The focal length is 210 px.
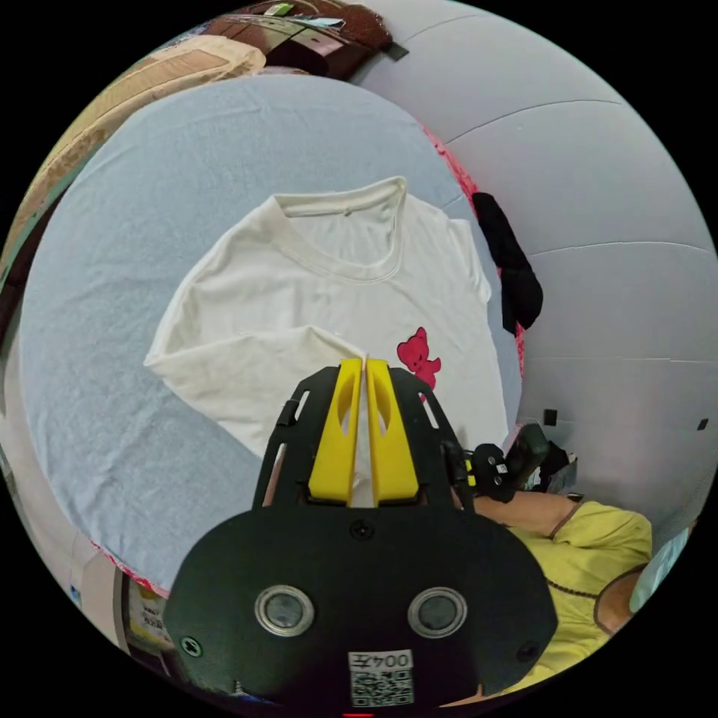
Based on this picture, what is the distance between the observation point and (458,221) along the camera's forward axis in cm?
37.4

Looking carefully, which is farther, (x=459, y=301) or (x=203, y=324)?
(x=459, y=301)

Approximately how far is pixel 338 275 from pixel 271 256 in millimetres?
74

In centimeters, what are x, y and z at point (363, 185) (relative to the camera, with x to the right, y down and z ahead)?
(-0.1, -25.6, 23.4)

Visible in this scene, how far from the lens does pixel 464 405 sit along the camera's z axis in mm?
384

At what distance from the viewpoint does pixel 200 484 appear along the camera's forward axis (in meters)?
0.15

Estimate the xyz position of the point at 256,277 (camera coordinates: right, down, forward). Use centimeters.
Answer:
(-9.6, -8.0, 16.4)

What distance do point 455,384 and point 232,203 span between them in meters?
0.42

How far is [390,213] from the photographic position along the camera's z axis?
0.26m

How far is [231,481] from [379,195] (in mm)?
396

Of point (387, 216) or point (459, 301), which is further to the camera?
point (459, 301)

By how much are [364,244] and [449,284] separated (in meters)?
0.19

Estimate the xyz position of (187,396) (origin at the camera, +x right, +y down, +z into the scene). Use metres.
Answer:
(-0.145, 0.025, 0.135)

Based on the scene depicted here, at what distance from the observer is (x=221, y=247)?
0.463ft

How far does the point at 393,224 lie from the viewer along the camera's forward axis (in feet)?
0.86

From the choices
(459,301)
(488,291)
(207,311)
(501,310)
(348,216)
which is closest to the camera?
(207,311)

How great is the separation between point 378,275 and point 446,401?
0.771 ft

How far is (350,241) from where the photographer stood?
8.78 inches

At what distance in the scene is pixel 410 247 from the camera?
0.28m

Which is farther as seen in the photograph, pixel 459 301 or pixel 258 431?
pixel 459 301

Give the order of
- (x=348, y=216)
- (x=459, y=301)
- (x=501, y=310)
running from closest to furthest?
(x=348, y=216)
(x=459, y=301)
(x=501, y=310)

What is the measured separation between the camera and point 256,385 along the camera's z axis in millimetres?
179

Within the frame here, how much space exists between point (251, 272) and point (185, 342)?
85mm
